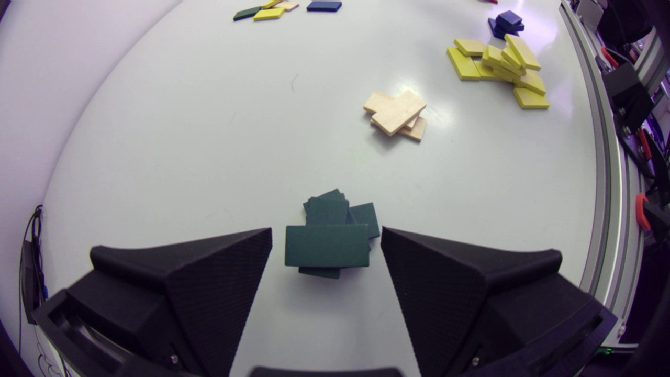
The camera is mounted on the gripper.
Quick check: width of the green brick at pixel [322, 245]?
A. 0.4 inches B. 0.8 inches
B. 0.8 inches

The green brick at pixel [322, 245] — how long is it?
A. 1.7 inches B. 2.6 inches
A. 1.7 inches

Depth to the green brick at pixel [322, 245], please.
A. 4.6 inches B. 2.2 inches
A. 4.6 inches

